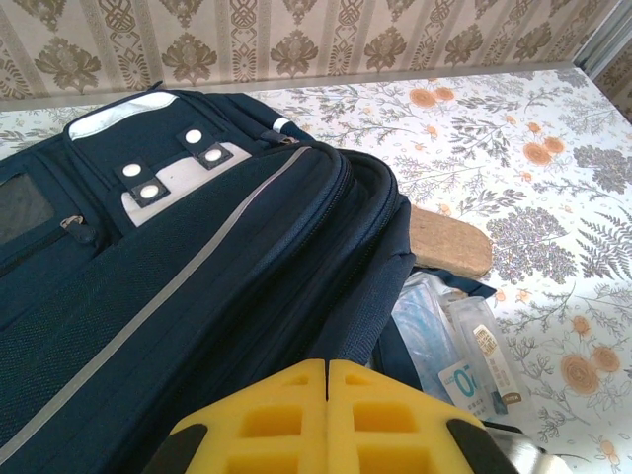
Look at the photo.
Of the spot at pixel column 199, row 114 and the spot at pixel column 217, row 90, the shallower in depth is the spot at pixel column 199, row 114.
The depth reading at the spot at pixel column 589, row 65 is 70 centimetres.
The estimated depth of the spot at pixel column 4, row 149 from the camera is 41 centimetres.
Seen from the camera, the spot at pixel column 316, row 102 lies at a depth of 53 centimetres.
